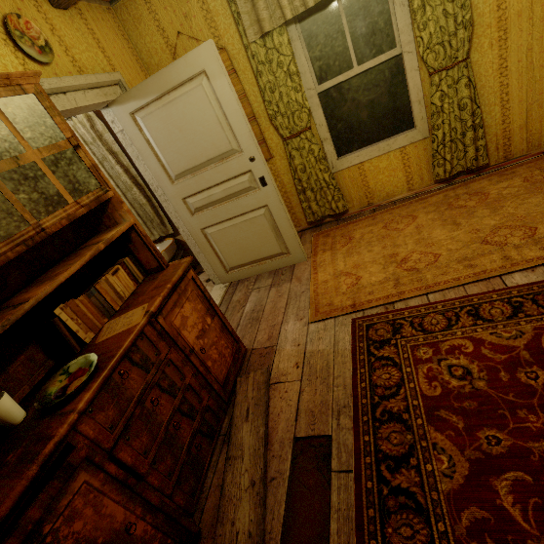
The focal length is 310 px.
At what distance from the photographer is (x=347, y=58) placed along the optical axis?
3.16 meters

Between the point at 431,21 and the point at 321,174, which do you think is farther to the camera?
the point at 321,174

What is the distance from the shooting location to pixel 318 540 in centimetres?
136

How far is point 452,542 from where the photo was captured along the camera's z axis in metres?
1.15

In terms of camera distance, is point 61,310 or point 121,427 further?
point 61,310

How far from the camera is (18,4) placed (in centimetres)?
228

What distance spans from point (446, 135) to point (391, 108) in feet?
2.04

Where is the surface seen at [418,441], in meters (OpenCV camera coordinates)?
(0.73, 0.84, 1.49)

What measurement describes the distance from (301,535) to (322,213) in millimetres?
3202

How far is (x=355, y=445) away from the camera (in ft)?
5.27

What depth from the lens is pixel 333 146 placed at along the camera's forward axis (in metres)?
3.57

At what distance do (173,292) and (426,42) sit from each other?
3057mm

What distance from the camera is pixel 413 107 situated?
319 cm

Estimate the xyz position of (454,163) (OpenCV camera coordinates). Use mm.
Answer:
(1940, -1147, 3309)

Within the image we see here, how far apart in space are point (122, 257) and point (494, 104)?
3.67 m

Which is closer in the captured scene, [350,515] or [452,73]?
[350,515]

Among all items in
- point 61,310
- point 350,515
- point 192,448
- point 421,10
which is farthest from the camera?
point 421,10

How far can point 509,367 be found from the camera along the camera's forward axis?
159 centimetres

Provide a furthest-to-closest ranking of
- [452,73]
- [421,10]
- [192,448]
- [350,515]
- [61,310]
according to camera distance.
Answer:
1. [452,73]
2. [421,10]
3. [192,448]
4. [61,310]
5. [350,515]

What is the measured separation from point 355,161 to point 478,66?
1328mm

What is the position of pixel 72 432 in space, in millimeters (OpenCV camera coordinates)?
(-805, 650, 1256)

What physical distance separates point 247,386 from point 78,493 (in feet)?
3.99

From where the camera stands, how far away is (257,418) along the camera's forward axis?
6.46 feet
